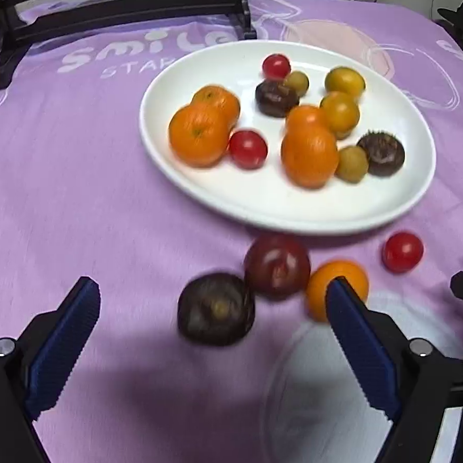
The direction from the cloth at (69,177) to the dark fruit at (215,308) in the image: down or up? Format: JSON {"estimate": "down"}
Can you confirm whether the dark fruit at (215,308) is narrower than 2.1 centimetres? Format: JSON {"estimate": false}
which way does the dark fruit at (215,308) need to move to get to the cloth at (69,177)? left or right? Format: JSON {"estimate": "left"}
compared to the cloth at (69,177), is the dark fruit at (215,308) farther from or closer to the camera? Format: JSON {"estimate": "closer"}
